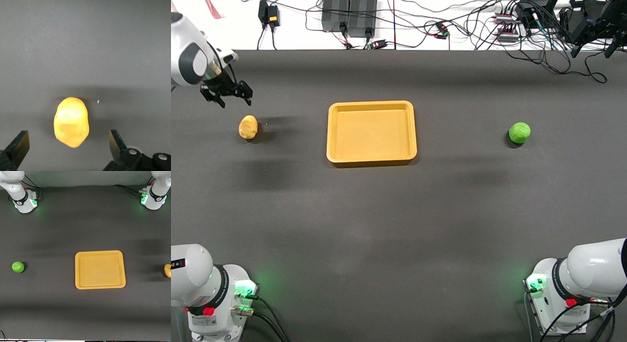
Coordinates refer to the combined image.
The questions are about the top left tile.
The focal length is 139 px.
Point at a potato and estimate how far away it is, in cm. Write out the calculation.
Location: (71, 121)
Endpoints: (71, 97), (71, 147)
Apparent size = 147 − 97 = 50 px
Physical size ≈ 8.8 cm
Depth = focal length × physical size / apparent size = 139 × 8.8 / 50 = 24.5 cm
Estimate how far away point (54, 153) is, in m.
0.295
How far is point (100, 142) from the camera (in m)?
0.292
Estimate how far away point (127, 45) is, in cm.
26.0
